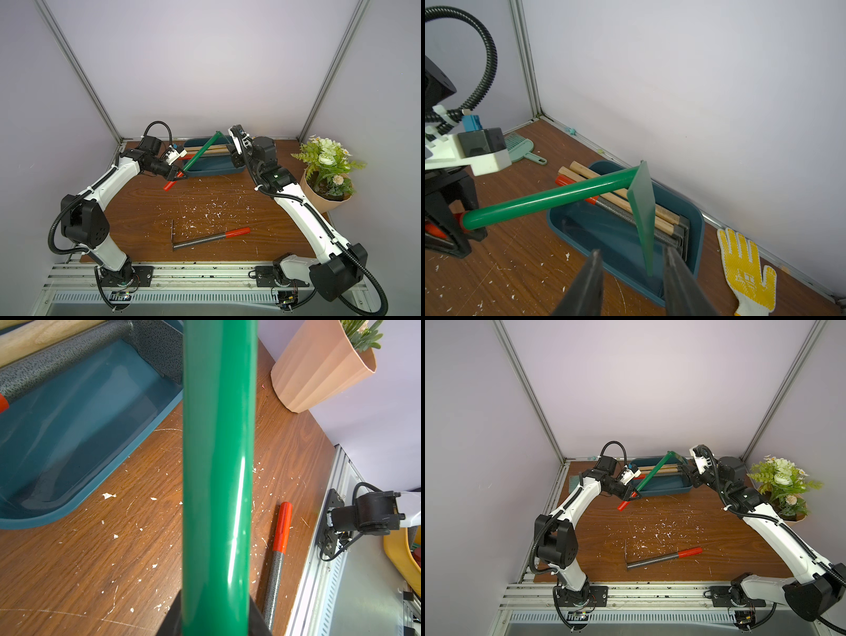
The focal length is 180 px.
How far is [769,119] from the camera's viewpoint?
36.7 centimetres

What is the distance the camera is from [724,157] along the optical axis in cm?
44.8

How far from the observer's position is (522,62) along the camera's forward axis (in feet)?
2.096

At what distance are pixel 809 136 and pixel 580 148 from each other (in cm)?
64.8

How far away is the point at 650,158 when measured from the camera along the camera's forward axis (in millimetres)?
579

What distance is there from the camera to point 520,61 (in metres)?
0.631

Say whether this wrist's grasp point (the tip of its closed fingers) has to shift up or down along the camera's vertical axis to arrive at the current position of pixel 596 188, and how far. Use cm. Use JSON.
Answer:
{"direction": "up", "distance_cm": 2.1}

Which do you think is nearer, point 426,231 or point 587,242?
point 426,231

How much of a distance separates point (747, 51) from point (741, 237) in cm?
44.2

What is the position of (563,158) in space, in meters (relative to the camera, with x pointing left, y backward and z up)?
(0.262, -0.638, -0.003)

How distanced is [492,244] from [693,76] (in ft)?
1.928

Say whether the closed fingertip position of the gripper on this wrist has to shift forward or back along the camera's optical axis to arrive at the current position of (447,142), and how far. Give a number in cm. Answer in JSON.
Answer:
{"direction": "forward", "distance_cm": 8.0}

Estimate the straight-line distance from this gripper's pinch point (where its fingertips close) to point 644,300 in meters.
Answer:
0.364

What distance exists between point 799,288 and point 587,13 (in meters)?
0.847

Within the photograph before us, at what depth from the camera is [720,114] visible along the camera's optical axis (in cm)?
41.0

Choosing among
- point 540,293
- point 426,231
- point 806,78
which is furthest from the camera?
point 540,293

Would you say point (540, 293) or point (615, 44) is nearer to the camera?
point (540, 293)

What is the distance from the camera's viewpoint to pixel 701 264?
453 mm

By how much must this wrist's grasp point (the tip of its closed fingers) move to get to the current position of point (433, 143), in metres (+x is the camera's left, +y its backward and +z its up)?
(0.210, -0.079, 0.066)

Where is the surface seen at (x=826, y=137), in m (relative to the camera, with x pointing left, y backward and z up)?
(-0.345, -0.334, 0.035)

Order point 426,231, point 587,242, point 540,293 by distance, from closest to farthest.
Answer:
point 426,231 → point 540,293 → point 587,242

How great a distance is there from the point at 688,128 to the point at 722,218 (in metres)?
0.278

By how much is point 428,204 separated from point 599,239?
339 millimetres

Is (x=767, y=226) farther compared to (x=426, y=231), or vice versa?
(x=767, y=226)

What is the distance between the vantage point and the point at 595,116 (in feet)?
2.062

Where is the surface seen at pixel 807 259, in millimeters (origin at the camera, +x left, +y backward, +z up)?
(-429, -458, -239)

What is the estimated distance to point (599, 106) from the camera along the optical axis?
597 millimetres
